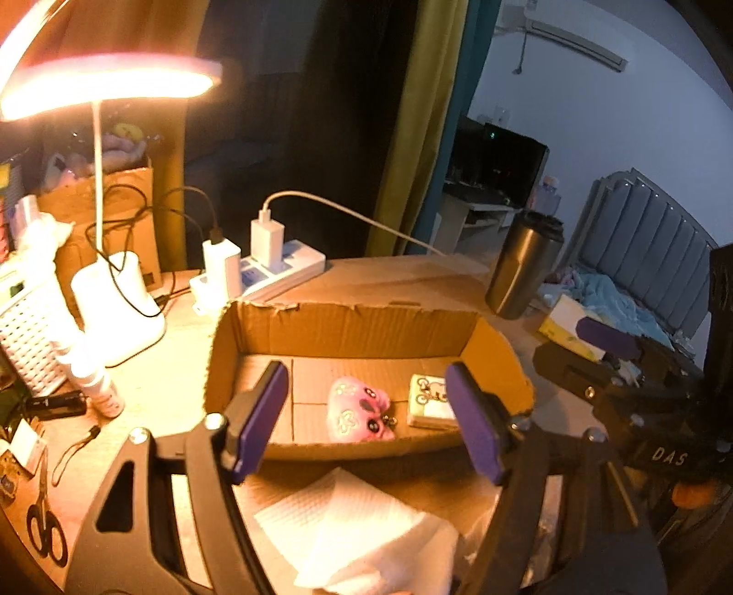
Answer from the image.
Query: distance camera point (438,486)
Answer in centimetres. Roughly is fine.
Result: 19
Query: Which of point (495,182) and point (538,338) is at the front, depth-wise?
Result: point (538,338)
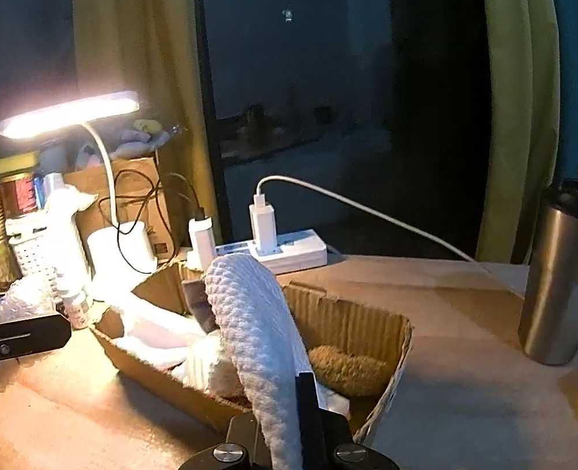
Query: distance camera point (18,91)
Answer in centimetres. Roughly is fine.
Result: 52
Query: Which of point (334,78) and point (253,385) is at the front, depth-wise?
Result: point (253,385)
